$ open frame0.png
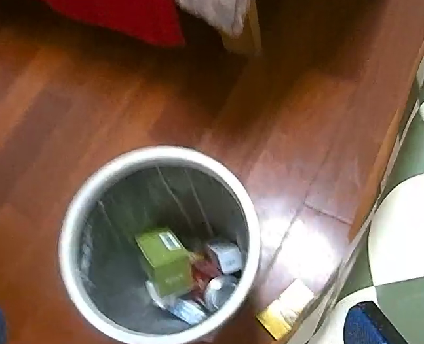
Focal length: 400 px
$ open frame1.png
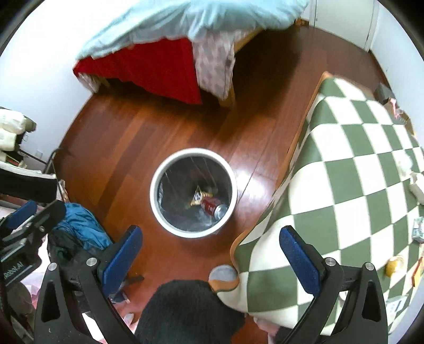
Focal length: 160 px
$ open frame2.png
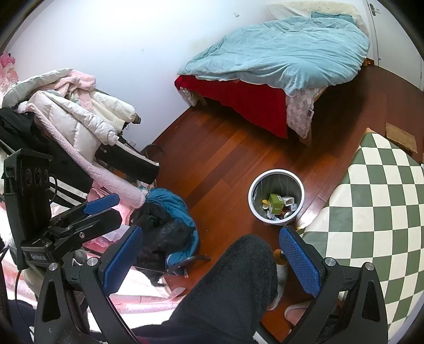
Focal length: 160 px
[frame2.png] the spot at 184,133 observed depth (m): 1.70
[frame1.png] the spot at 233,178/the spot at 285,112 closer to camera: spot at 233,178
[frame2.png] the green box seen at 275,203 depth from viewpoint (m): 0.73
